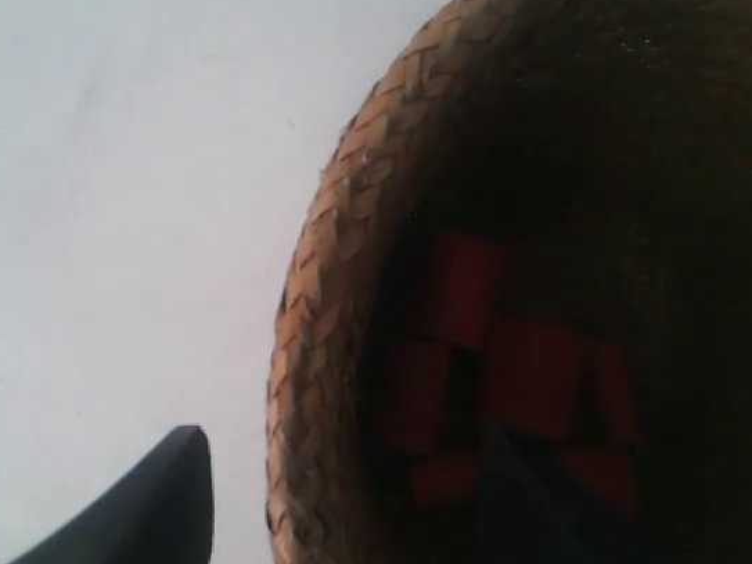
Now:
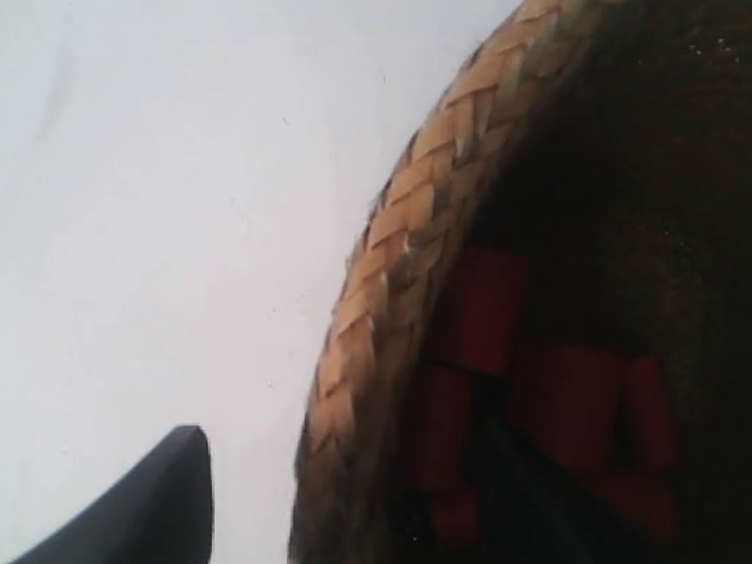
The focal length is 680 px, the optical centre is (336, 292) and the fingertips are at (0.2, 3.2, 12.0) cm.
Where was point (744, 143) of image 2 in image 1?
[686, 143]
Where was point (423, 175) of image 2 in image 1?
[380, 106]
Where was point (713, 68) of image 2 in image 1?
[647, 67]
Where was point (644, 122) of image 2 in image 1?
[600, 125]
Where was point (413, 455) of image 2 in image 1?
[395, 420]
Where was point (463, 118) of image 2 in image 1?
[412, 67]
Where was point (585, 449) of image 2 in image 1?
[552, 420]
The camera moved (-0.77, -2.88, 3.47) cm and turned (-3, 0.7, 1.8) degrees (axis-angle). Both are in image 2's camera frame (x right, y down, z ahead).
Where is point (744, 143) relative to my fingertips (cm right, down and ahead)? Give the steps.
Match in image 1: (686, 143)
Lens distortion: small
With the camera's turn undone = (686, 143) rotated by (3, -0.7, -1.8) degrees = (675, 95)
Shift in x = 675 - 744 = -69 px
Pixels from centre = 675 - 336 = 339 px
Depth = (focal length × move right - pixels from centre × move ahead) / shift = (680 × (-0.77) - 339 × 3.47) / (-69) = (-523.6 - 1176.33) / (-69) = -1699.93 / (-69) = 24.6 cm
Right of the camera ≈ 14.5 cm
Down from the camera ≈ -5.3 cm
Offset = (right, down, depth) - fingertips = (14.5, -5.3, 24.6) - (0.2, 3.2, 12.0) = (14.3, -8.5, 12.6) cm
Is that point where the fingertips would close? no
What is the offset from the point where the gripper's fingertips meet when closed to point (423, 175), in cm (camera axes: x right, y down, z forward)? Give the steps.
Match in image 1: (380, 106)
Lens distortion: small
With the camera's turn undone = (380, 106) rotated by (3, -0.7, -1.8) degrees = (366, 66)
Shift in y = 66 - 175 = -109 px
Pixels from centre = 66 - 292 = -226 px
Depth = (focal length × move down - pixels from centre × move ahead) / shift = (680 × (-2.88) - (-226) × 3.47) / (-109) = (-1958.4 - (-784.22)) / (-109) = -1174.18 / (-109) = 10.8 cm
Right of the camera = (x - centre x) × depth / focal length = (423 - 336) × 10.8 / 680 = 1.4 cm
Down from the camera = (y - centre y) × depth / focal length = (175 - 292) × 10.8 / 680 = -1.9 cm
Offset = (right, down, depth) - fingertips = (1.4, -1.9, 10.8) - (0.2, 3.2, 12.0) = (1.2, -5.1, -1.2) cm
Is that point where the fingertips would close? no
